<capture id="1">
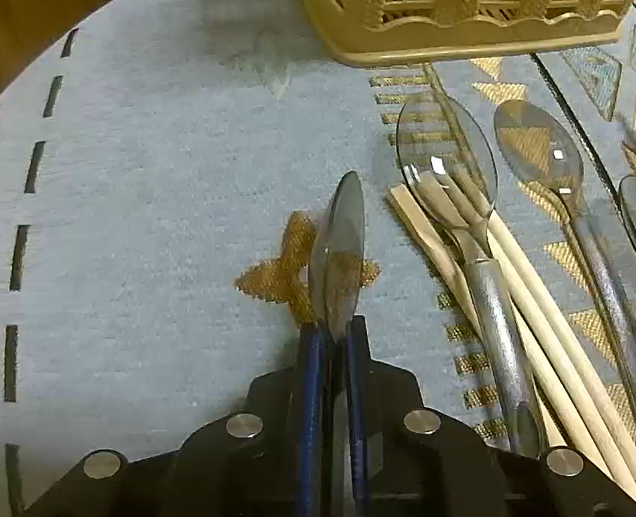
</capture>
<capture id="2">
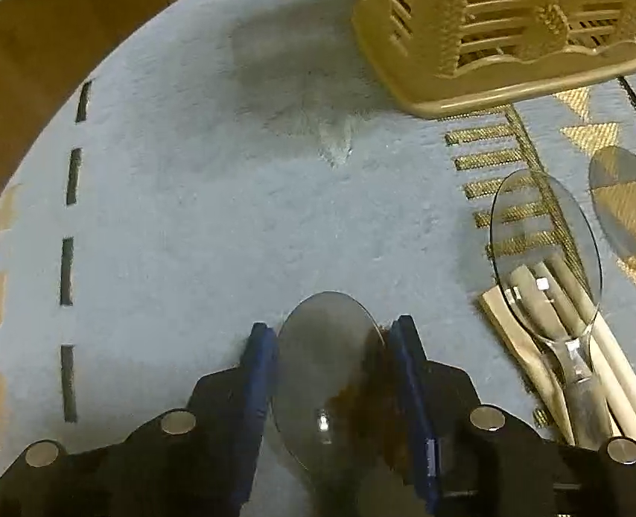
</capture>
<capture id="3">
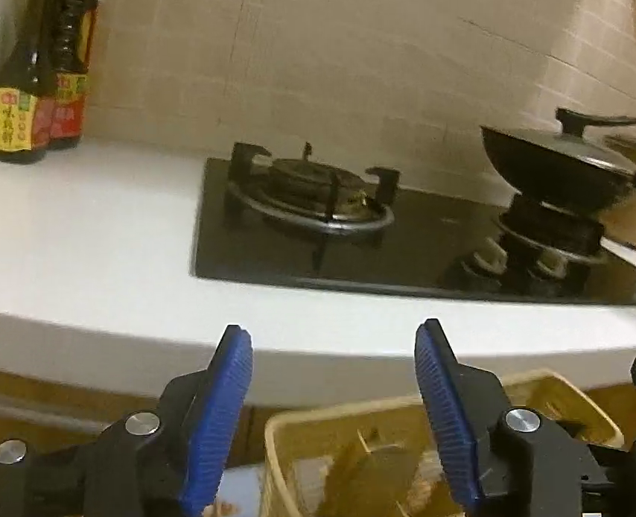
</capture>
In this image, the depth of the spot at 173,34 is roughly 28 inches.
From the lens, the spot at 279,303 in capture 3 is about 14 inches away.
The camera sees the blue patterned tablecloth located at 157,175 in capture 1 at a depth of 6 inches.
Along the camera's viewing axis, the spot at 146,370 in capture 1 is 5 inches out.
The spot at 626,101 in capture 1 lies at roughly 7 inches from the camera.
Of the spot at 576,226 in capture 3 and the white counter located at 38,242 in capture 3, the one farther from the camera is the spot at 576,226 in capture 3.
